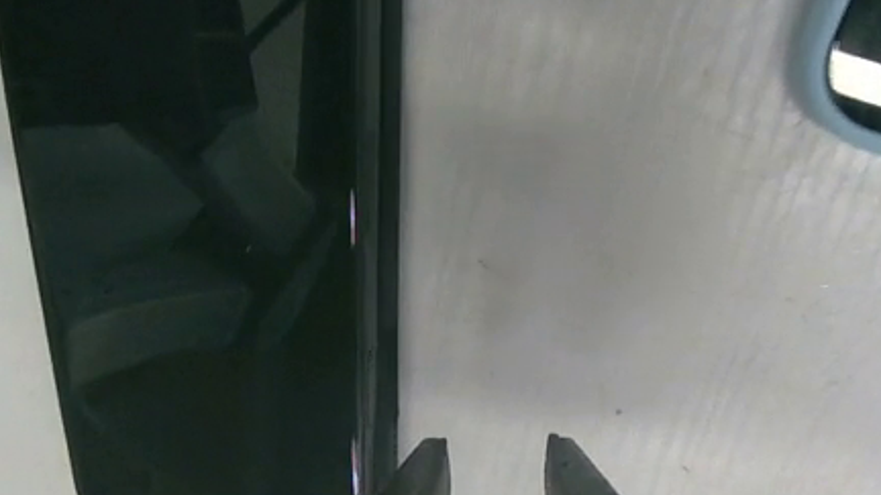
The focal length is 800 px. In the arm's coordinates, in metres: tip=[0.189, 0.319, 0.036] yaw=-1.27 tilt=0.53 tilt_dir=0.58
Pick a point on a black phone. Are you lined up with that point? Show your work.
Black phone: pixel (200, 13)
Spot straight below the gripper: (515, 401)
Error right in the picture ≈ -0.054 m
Error up in the picture ≈ 0.078 m
Picture right, in the arm's axes = (cos(yaw), sin(yaw)) = (cos(-1.27), sin(-1.27)) = (0.296, -0.955)
Picture up, in the arm's axes = (-sin(yaw), cos(yaw)) = (0.955, 0.296)
Move = error right * picture right + error up * picture up = -0.054 * (0.296, -0.955) + 0.078 * (0.955, 0.296) = (0.059, 0.075) m
Target = tip + move = (0.189, 0.319) + (0.059, 0.075) = (0.248, 0.394) m
Distance to move = sqrt(0.059^2 + 0.075^2) = 0.095 m
Lined up (within 0.02 m)? 0.095 >= 0.02, so no
